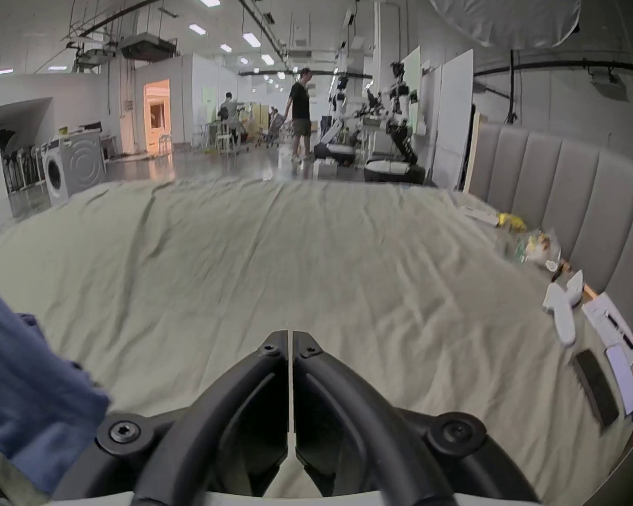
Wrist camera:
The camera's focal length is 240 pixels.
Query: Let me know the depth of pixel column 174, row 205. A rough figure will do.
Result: In camera coordinates, pixel column 174, row 205 has a depth of 63 centimeters.
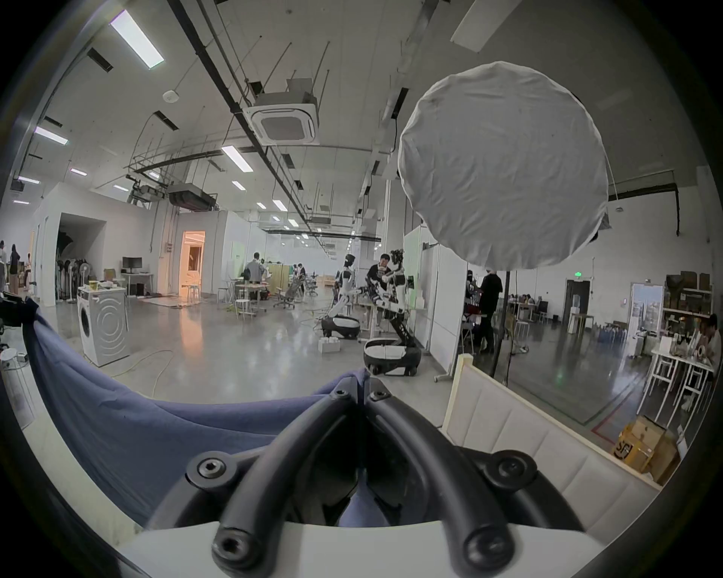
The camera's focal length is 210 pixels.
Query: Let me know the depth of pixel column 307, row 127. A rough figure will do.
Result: In camera coordinates, pixel column 307, row 127 has a depth of 243 centimeters.
